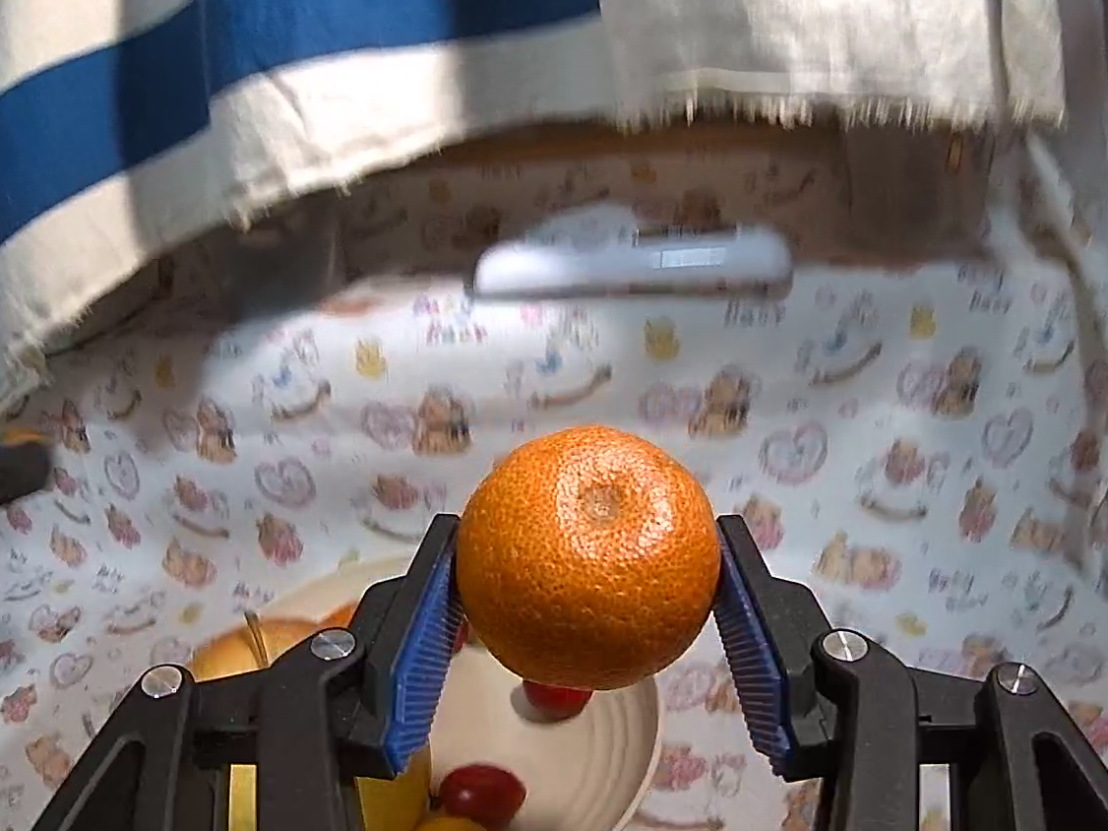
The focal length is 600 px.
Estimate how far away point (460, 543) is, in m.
0.10
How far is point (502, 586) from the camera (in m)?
0.09
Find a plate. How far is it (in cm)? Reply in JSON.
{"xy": [585, 772], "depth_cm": 18.2}
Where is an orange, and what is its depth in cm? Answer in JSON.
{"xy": [590, 541], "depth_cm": 9.5}
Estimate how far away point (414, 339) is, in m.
0.26
